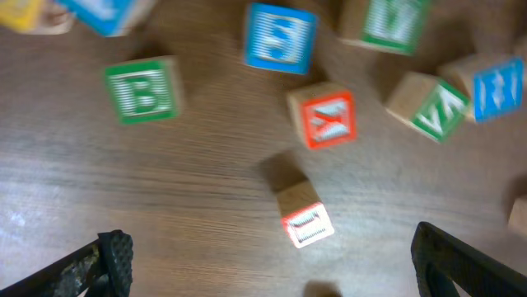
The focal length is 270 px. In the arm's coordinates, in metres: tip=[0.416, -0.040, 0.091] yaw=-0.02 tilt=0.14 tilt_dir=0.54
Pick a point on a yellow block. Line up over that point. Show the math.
Yellow block: pixel (26, 15)
Spot straight below the gripper: (245, 144)
Error right in the image ≈ -0.098 m
Error up in the image ≈ 0.077 m
Image right, in the arm's axes = (cos(yaw), sin(yaw)) = (cos(-0.02), sin(-0.02)) = (1.000, -0.020)
Image up, in the arm's axes = (-sin(yaw), cos(yaw)) = (0.020, 1.000)
Move = error right * image right + error up * image up = -0.098 * (1.000, -0.020) + 0.077 * (0.020, 1.000) = (-0.096, 0.079) m
Goal = tip + move = (0.416, -0.040) + (-0.096, 0.079) = (0.320, 0.039) m
Distance to move = sqrt((-0.096)^2 + 0.079^2) = 0.124 m
Lined up already (within 0.02 m)? 0.124 >= 0.02, so no
